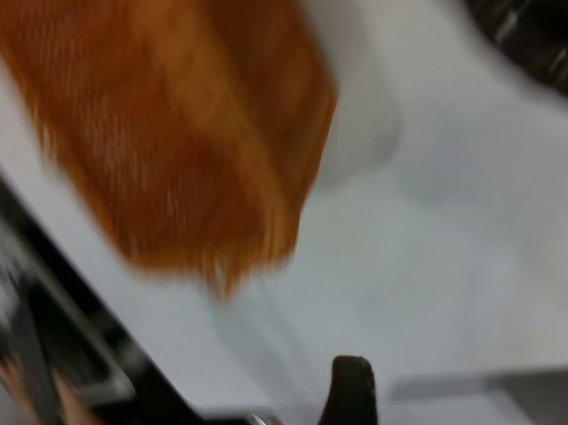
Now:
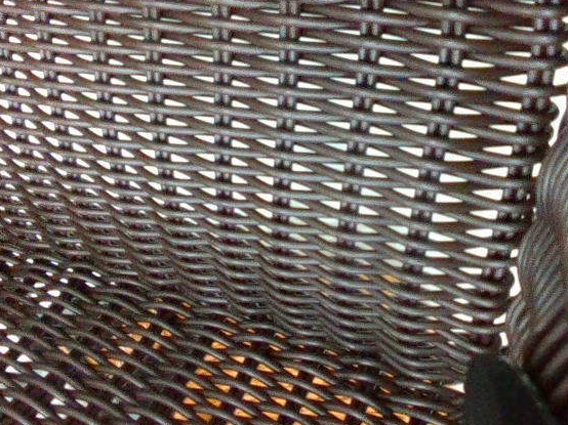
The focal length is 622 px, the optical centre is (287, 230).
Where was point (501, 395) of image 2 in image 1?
on the gripper
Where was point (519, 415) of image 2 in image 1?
on the gripper
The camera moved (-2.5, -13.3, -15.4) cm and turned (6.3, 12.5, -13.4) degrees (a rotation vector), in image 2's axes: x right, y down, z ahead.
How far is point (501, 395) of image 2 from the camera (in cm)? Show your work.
In image 1: it moves with the camera, so can't triangulate
Depth by eye ≈ 10.5 cm
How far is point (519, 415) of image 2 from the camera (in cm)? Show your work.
In image 1: it moves with the camera, so can't triangulate
Depth by eye ≈ 9.9 cm
